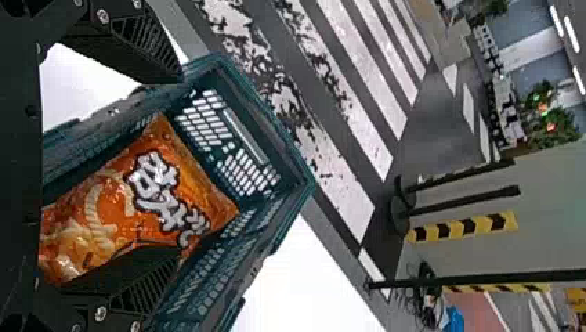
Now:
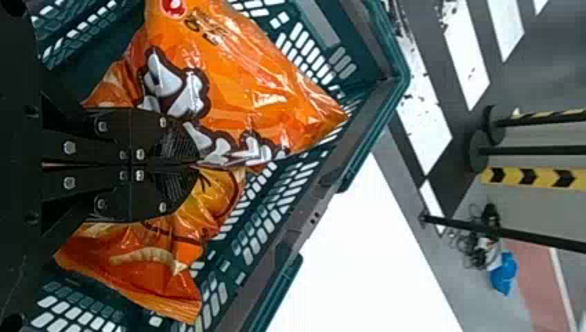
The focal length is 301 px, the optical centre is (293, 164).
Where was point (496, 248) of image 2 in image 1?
[440, 303]
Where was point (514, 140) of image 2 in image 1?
[424, 201]
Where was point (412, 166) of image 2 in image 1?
[346, 237]
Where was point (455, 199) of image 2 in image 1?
[392, 263]
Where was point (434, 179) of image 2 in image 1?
[369, 246]
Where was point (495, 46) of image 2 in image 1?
[389, 130]
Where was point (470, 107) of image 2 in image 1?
[383, 179]
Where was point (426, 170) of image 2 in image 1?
[359, 240]
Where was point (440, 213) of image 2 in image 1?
[381, 278]
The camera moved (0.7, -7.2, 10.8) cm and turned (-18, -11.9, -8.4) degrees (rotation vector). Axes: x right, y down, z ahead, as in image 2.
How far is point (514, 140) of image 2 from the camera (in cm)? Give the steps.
In image 1: (424, 201)
Lens distortion: small
Without the rotation = (424, 201) rotated by (18, 11.9, 8.4) degrees = (507, 131)
Parallax in y = 131 - 140 = -9 px, too small to triangulate
Depth ≈ 246.1 cm
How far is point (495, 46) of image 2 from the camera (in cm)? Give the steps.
In image 1: (389, 130)
Lens distortion: small
Without the rotation = (389, 130) rotated by (18, 11.9, 8.4) degrees = (489, 41)
Parallax in x = 489 - 495 = -6 px, too small to triangulate
Depth ≈ 236.6 cm
